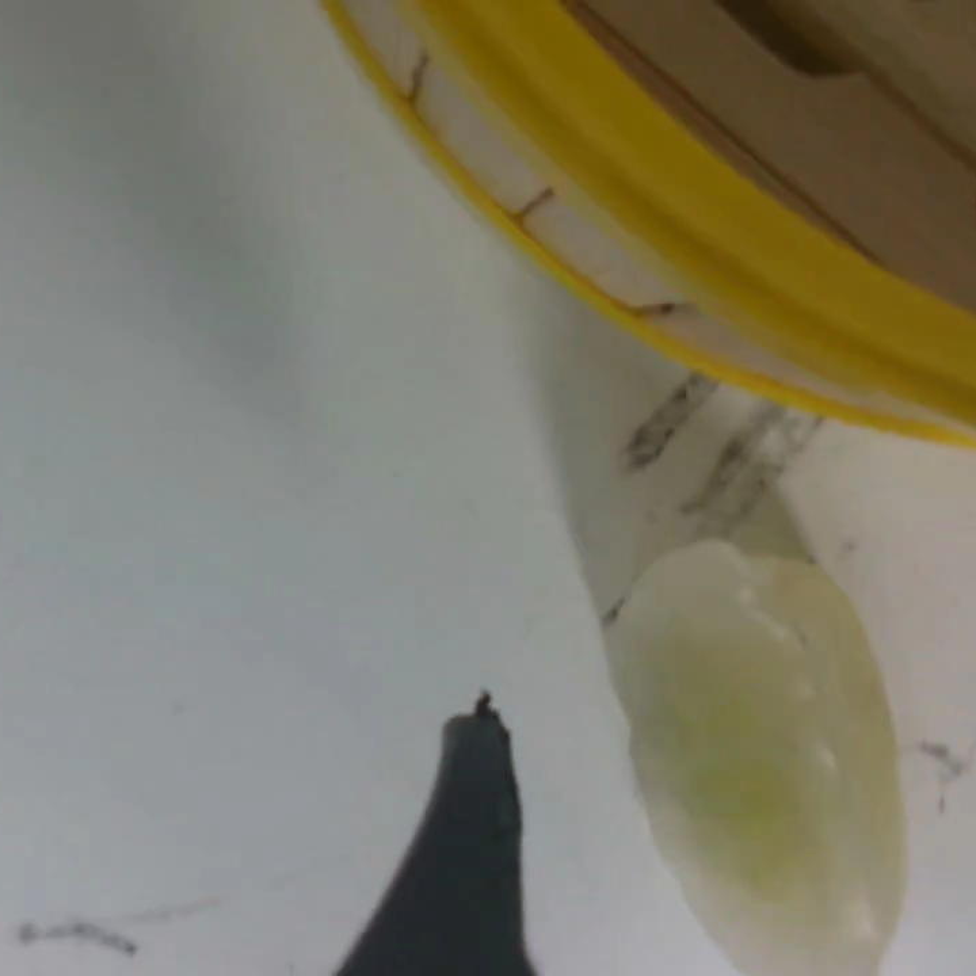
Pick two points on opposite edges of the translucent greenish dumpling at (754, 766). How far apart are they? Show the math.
Actual size: about 3.3 cm
Opposite edges: (641, 793), (892, 734)
Apparent size = sqrt((892 - 641)^2 + (793 - 734)^2) = 258 px
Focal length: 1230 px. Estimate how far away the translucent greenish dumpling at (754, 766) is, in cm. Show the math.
Depth = focal length * actual size / apparent size = 1230 * 3.3 / 258 = 15.7 cm
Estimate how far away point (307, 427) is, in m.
0.165
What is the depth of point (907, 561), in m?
0.166
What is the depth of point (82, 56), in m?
0.160
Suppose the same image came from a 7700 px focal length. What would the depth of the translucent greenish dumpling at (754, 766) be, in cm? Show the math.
Depth = focal length * actual size / apparent size = 7700 * 3.3 / 258 = 98.5 cm
